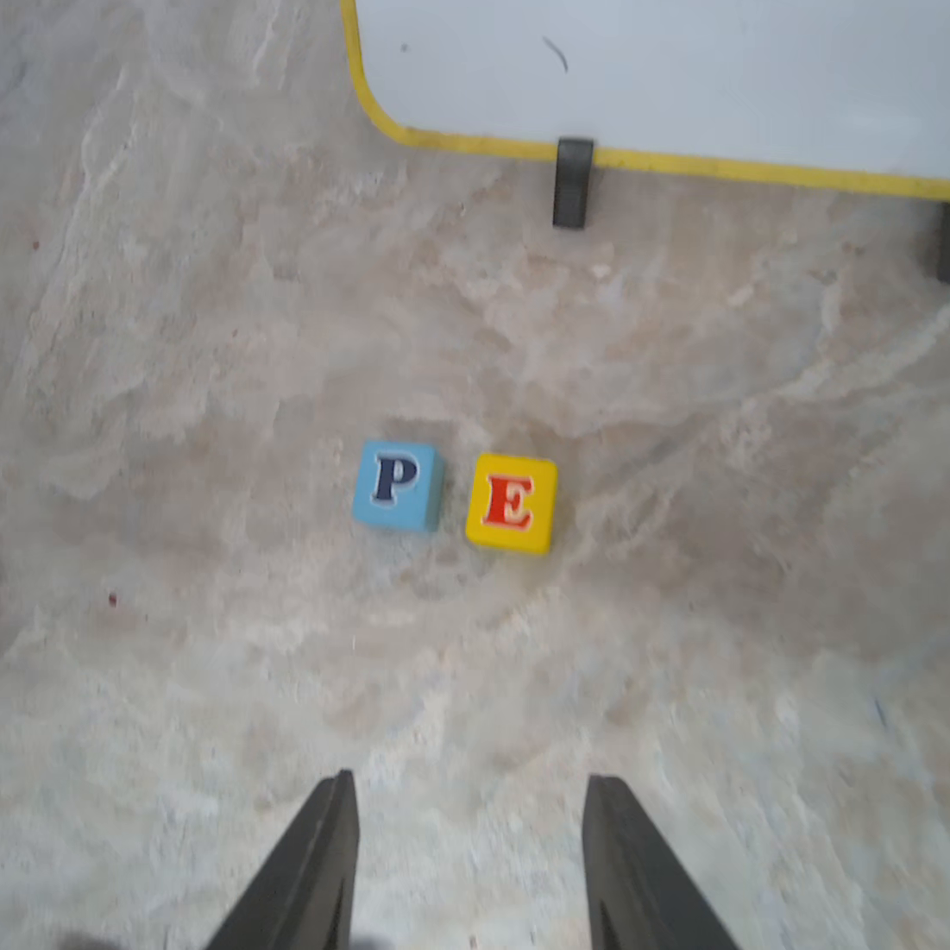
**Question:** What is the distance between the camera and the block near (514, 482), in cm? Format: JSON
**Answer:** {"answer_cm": 20.9}

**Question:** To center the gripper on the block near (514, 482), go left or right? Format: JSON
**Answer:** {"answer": "right"}

